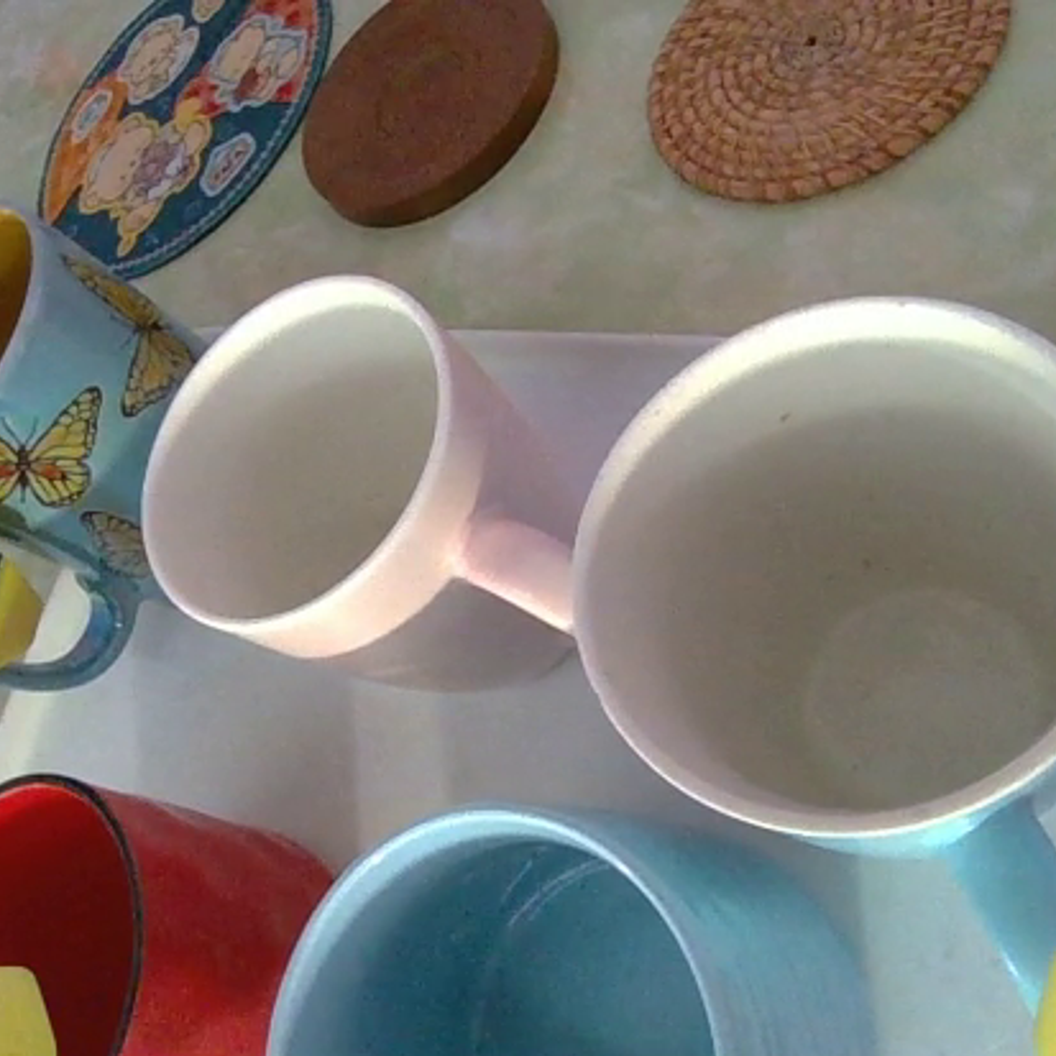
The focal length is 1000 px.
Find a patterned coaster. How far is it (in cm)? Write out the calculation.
Pixel: (781, 100)
Endpoints: (650, 100), (967, 100)
Span in the image = 967 - 650 = 317 px
Physical span ~ 9.9 cm
Distance = focal length * physical span / span in the image = 1000 * 9.9 / 317 = 31.2 cm
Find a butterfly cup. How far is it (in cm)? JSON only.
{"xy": [8, 395], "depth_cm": 24.7}
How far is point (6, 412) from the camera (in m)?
0.250
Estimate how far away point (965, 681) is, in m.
0.221
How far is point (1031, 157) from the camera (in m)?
0.261
